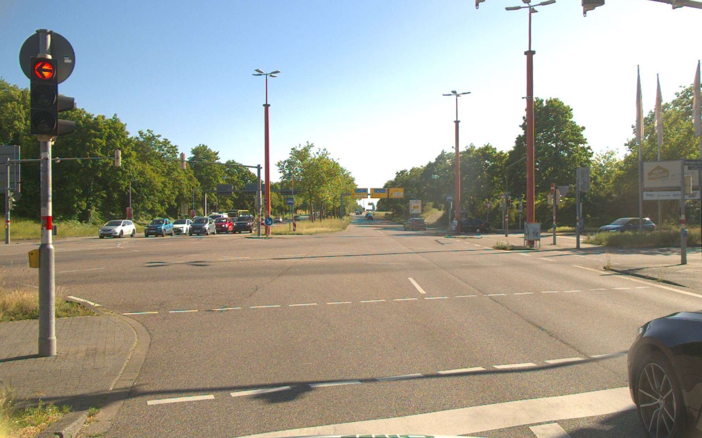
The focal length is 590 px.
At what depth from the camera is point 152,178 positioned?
76155mm

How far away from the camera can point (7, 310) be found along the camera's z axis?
9.36 meters

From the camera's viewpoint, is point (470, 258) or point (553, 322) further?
point (470, 258)

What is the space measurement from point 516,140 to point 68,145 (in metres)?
50.1

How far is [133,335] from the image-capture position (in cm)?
795

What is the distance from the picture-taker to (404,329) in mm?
8476

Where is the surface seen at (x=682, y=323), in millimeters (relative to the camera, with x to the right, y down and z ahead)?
(2229, 709, 4045)

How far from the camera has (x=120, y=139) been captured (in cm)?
6512

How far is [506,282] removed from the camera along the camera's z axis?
1451cm

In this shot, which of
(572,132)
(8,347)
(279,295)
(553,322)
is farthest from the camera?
(572,132)

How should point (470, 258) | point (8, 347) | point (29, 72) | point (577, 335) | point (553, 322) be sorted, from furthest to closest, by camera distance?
point (470, 258) > point (553, 322) > point (577, 335) > point (8, 347) > point (29, 72)

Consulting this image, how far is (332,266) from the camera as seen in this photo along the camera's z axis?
18.4 m

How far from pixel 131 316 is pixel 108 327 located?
0.88m

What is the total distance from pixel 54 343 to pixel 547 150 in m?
61.8

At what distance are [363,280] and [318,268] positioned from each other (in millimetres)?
3431

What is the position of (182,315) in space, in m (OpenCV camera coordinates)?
(-2.80, 1.54, 9.48)

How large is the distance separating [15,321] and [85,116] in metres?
61.5

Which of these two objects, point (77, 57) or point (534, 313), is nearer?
point (77, 57)

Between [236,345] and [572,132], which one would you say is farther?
[572,132]

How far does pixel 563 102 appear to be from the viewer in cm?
6624

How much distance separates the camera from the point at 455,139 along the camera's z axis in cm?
5499

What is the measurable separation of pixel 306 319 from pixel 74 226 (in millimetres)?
62405

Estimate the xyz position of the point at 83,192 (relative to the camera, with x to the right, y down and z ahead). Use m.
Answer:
(-31.12, -2.48, 67.36)
